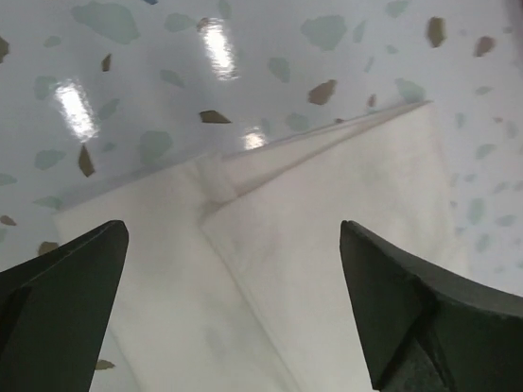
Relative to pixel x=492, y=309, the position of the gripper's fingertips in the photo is higher.
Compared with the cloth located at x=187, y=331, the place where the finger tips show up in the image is higher.
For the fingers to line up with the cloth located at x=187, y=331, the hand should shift 3 cm left.
